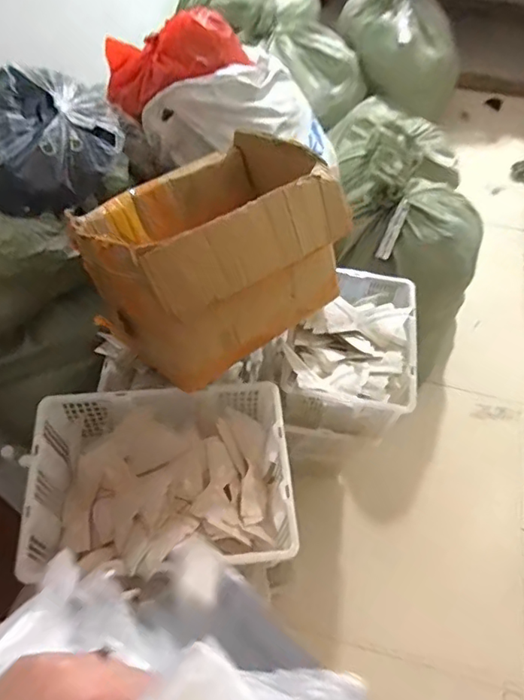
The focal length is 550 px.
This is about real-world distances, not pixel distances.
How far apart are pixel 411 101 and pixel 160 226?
154.2cm

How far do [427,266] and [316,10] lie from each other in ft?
5.06

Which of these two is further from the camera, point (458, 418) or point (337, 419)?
point (458, 418)

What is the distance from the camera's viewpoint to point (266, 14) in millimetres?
1934

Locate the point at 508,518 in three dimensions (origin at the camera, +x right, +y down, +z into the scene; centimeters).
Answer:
(65.1, 44.6, 145.2)

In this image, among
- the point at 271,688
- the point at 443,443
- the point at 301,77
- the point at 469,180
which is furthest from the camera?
the point at 469,180

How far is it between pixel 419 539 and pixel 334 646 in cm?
39.3

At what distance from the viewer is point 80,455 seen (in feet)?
3.62

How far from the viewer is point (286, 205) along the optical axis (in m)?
0.97

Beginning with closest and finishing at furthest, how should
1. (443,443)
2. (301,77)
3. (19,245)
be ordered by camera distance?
(19,245), (443,443), (301,77)

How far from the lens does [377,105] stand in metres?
1.97

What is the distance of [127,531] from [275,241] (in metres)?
0.58

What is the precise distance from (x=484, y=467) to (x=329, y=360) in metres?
0.64

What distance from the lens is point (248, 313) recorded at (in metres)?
1.07

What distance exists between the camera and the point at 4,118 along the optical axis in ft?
3.54

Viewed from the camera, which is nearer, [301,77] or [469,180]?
[301,77]

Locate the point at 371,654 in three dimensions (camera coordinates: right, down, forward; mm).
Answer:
(251, 701, 1257)

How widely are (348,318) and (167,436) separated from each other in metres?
0.49

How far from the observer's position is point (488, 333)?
191.9cm

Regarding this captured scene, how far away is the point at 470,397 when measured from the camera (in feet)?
5.58

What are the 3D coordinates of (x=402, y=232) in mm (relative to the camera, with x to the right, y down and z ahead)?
(380, -318, 1500)

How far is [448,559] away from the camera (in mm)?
1446
